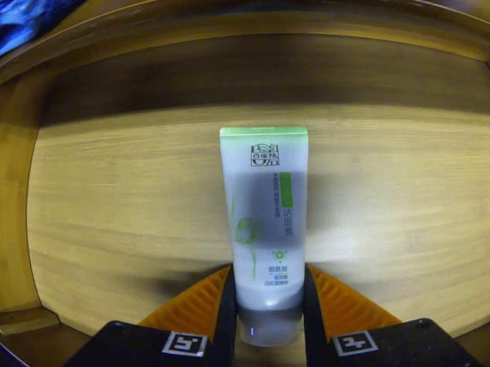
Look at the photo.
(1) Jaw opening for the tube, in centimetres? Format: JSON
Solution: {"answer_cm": 3.5}
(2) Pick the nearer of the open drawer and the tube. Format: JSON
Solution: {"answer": "tube"}
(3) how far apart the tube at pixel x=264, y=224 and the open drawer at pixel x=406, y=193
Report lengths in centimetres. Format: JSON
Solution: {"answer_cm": 10.4}
